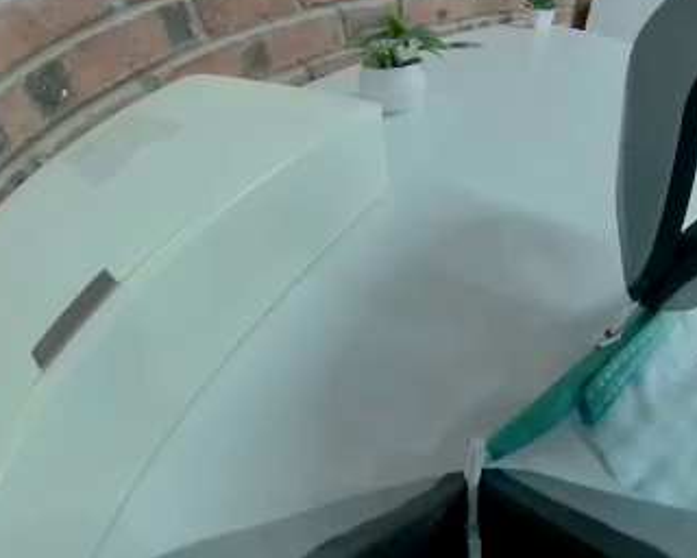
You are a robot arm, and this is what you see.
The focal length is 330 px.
- So how far away from us is the teal zipper at <563, 402> in this picture?
- The teal zipper at <563, 402> is at a depth of 9 centimeters.
- So how far away from us is point <373, 127> in this picture?
- Point <373, 127> is at a depth of 18 centimeters.
- So how far away from us is point <563, 365> in this picture?
- Point <563, 365> is at a depth of 11 centimeters.
- So how far away from us is point <353, 68> in this picture?
- Point <353, 68> is at a depth of 42 centimeters.
- So how far away from us is point <576, 144> in this picture?
- Point <576, 144> is at a depth of 22 centimeters.
- So how far away from us is point <194, 458> in this picture?
- Point <194, 458> is at a depth of 13 centimeters.
